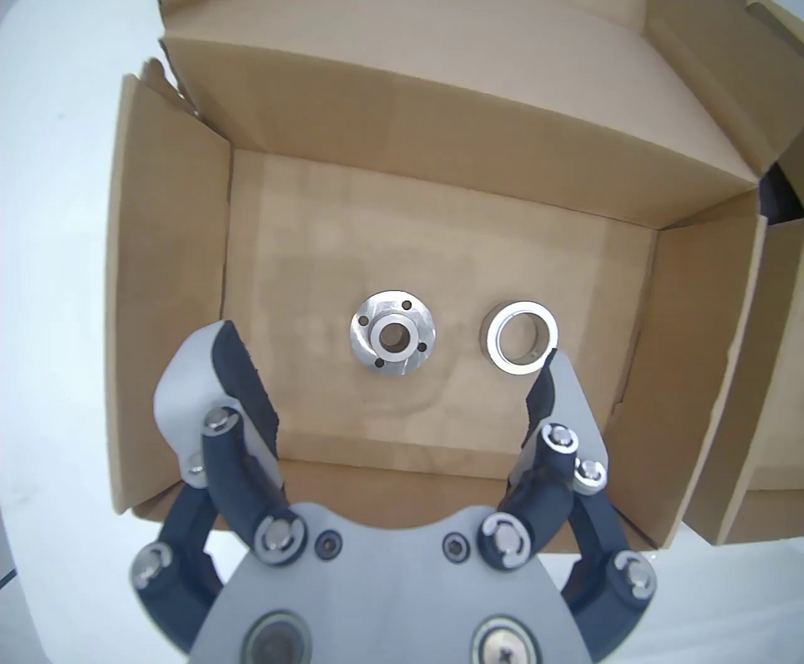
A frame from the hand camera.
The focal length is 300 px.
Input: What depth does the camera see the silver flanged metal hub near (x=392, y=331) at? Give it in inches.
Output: 7.9
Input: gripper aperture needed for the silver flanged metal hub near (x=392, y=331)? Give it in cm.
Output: 5.6
